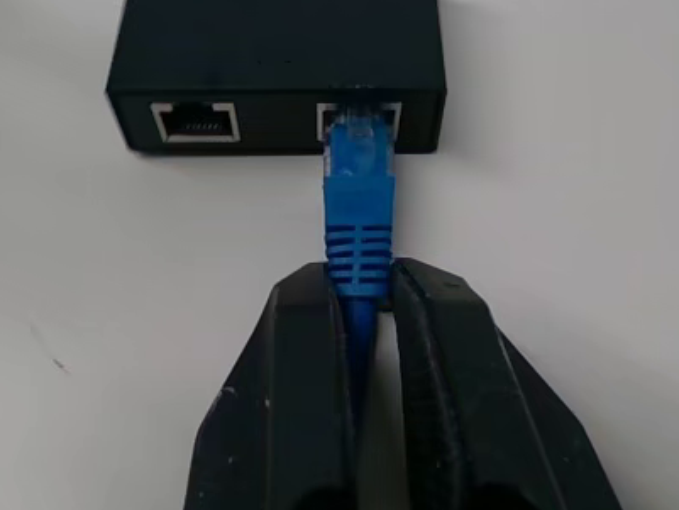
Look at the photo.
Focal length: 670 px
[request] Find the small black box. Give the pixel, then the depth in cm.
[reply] (276,21), 11.3 cm
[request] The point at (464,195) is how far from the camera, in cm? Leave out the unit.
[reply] 12.2
